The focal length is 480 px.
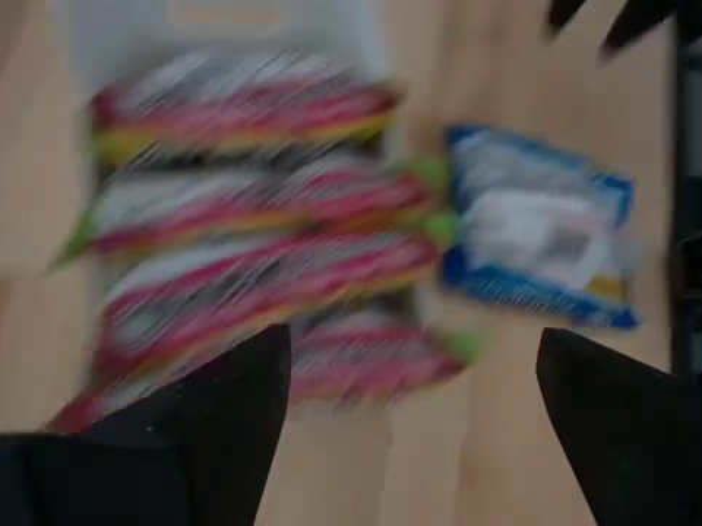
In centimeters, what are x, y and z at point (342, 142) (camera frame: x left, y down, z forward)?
(0.3, -5.5, 21.5)

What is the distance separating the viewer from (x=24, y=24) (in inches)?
10.86

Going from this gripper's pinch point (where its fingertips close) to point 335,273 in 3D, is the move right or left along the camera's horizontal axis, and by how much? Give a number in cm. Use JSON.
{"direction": "left", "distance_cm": 2.2}

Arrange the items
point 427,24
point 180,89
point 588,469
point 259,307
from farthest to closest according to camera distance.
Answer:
1. point 427,24
2. point 180,89
3. point 259,307
4. point 588,469

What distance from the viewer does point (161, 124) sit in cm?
19.0

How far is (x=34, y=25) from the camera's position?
0.909ft

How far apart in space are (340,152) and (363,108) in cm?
2.2

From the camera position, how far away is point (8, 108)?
26.5 cm

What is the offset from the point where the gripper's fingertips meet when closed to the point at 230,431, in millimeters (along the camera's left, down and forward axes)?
(35, 6, -35)

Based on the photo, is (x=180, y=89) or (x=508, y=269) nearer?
(x=180, y=89)

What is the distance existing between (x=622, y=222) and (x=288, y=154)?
26.0cm

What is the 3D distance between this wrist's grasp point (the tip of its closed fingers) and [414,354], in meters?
0.07

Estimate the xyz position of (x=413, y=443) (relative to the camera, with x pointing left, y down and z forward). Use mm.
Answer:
(-37, 107, 277)

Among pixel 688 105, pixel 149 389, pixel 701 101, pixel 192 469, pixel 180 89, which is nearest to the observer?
pixel 192 469

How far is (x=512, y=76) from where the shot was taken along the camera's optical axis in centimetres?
34.4

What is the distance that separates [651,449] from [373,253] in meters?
0.13

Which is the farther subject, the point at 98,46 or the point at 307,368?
the point at 98,46

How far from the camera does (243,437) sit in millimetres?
79

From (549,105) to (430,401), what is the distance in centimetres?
23.4

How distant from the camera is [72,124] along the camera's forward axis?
0.27 meters

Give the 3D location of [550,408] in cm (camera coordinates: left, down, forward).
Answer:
(-4.2, 3.1, 9.6)

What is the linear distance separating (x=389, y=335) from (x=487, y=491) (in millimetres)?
169

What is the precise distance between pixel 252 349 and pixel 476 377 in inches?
9.12

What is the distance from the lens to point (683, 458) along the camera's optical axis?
6.0 centimetres

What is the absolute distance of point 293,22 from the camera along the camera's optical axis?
312 millimetres

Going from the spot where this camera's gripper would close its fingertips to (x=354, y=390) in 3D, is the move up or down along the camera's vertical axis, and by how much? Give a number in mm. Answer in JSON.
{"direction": "down", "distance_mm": 27}
